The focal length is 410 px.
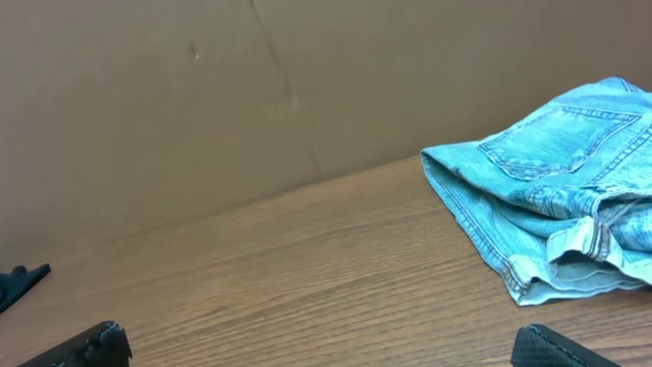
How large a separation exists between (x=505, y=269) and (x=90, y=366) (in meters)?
0.325

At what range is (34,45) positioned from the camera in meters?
0.555

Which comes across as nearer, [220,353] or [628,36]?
[220,353]

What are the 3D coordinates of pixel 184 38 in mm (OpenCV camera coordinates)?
(-189, -193, 552)

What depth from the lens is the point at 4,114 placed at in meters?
0.606

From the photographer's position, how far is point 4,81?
0.581 meters

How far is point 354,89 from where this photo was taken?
1.919 feet

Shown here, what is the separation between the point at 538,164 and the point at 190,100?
1.501 feet

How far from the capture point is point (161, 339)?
42.3cm

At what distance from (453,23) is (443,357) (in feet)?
1.385

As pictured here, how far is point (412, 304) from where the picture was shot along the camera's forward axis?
0.353 metres

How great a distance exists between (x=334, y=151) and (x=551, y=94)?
0.318 metres

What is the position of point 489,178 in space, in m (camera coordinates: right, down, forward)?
(0.165, -0.005, 0.420)

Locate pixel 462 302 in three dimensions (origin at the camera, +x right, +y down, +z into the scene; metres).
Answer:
(0.111, 0.098, 0.335)

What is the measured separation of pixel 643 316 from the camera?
10.71 inches

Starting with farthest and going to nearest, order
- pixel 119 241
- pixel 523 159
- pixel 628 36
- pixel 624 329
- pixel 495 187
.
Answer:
pixel 119 241 > pixel 628 36 > pixel 523 159 > pixel 495 187 > pixel 624 329

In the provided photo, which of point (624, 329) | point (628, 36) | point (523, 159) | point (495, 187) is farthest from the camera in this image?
point (628, 36)

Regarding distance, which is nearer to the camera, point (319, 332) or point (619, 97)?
point (319, 332)

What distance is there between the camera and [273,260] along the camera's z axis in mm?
490

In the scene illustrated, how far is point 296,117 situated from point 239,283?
257 millimetres

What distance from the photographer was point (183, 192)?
0.669 metres

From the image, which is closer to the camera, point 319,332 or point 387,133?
point 319,332

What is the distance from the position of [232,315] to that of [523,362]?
373 mm
